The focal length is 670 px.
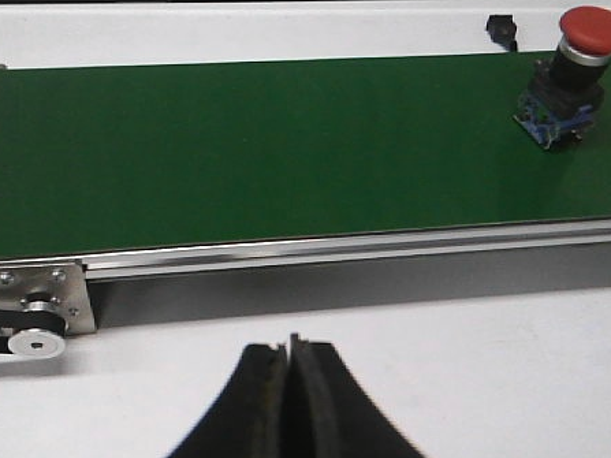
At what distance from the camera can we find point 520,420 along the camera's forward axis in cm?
37.3

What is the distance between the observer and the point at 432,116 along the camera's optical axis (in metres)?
0.420

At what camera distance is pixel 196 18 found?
58.8 centimetres

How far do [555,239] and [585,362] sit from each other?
0.077 metres

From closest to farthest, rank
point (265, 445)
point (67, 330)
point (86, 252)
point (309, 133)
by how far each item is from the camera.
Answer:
point (265, 445) → point (86, 252) → point (67, 330) → point (309, 133)

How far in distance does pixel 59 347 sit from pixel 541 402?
10.43 inches

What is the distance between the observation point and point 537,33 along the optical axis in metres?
0.610

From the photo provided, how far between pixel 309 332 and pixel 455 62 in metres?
0.207

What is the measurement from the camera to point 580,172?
0.398 metres

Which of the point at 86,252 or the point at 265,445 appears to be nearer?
the point at 265,445

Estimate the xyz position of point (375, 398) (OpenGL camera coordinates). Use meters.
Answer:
(0.039, -0.095, -0.375)

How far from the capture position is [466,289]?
42.7 cm

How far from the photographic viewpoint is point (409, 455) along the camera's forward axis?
0.081 m

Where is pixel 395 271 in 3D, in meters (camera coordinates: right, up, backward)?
(0.058, -0.027, -0.431)

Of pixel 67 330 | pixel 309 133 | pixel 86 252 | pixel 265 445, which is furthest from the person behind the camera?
pixel 309 133

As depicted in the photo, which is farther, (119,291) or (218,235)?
(119,291)

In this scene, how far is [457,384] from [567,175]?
0.450 feet

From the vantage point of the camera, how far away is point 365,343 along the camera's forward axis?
1.298 feet

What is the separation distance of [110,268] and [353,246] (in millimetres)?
128

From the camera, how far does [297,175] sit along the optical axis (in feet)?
1.248

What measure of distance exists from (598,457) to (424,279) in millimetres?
137

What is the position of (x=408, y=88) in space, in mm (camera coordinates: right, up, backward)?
(66, 91, -435)

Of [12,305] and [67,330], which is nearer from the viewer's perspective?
[12,305]
